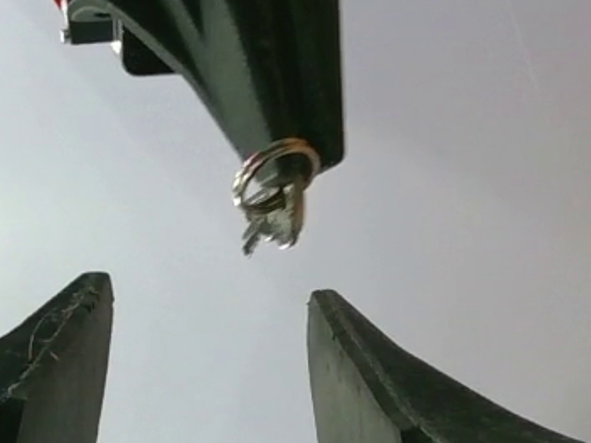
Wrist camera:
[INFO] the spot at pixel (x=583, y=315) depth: 0.692 metres.
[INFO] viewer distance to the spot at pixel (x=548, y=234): 0.711 metres.
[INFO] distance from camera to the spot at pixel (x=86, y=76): 0.886 metres.
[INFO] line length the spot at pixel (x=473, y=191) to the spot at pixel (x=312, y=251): 0.172 metres.
